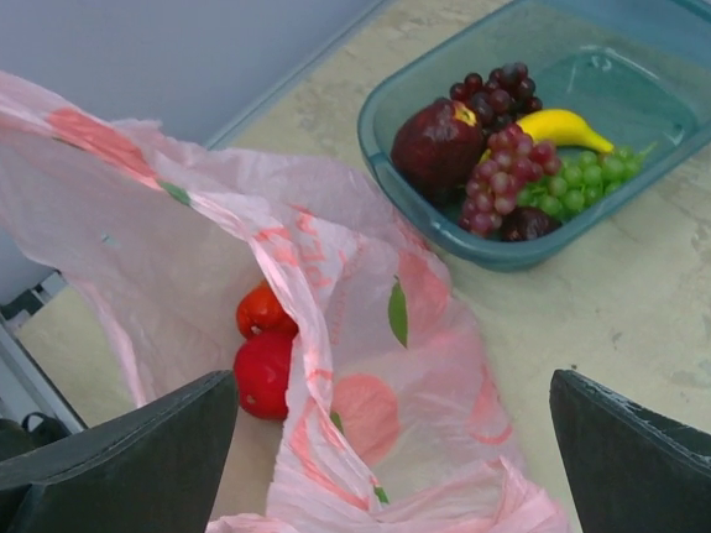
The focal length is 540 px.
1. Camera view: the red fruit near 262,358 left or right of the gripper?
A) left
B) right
A)
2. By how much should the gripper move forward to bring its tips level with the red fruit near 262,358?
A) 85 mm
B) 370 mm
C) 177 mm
C)
